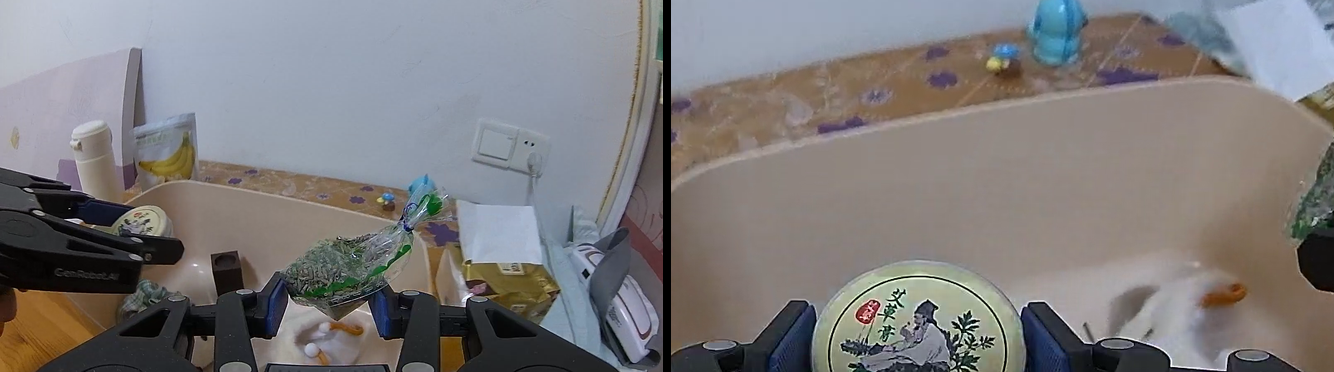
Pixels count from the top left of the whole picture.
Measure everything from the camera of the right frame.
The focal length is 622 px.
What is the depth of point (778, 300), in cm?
28.5
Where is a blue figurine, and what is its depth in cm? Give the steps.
Position in the image: (1059, 27)
Edges: (1032, 19), (1081, 32)
Size in the image = √((1081 − 1032)² + (32 − 19)²) = 51 px
Real size ≈ 4.6 cm
Distance from the camera = focal length × real size ÷ size in the image = 622 × 4.6 ÷ 51 = 56.1 cm
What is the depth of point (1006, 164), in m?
0.281
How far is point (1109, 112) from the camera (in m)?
0.280
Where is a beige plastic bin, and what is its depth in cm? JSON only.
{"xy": [1005, 156], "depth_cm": 27.9}
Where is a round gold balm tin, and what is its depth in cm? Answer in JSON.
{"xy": [918, 359], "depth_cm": 12.7}
